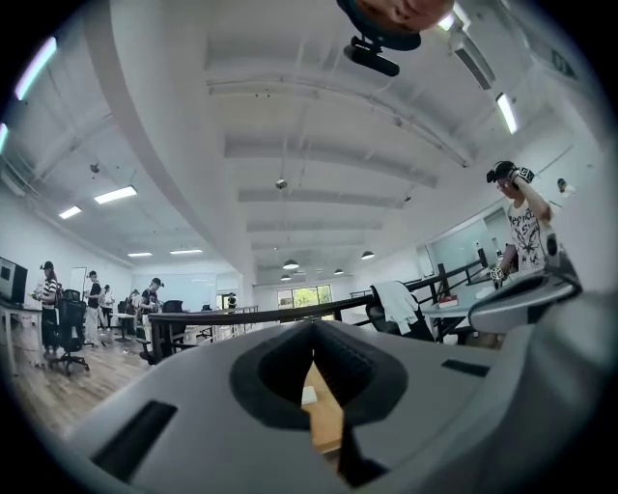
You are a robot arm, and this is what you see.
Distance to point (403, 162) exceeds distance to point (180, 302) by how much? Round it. 1.4 metres.
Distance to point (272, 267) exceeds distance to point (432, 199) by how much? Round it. 2.5 metres.
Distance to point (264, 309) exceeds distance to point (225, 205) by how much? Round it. 2.7 metres.
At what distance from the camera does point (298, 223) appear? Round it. 4.8 metres.
